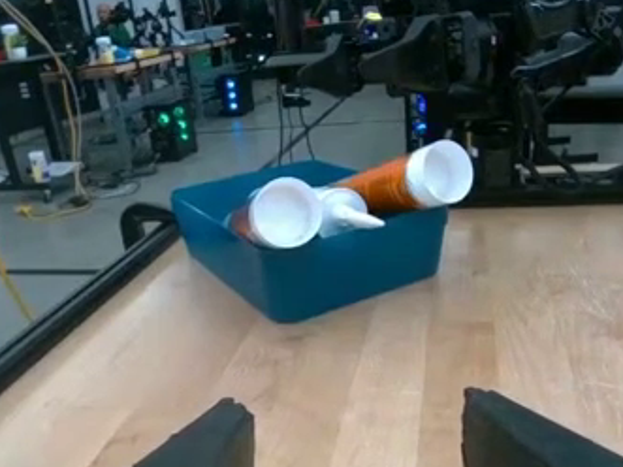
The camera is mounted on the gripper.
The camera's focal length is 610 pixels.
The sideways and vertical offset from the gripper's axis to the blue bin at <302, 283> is 0.01 m left and 0.10 m down.
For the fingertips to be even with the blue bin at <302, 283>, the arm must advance 0.36 m.
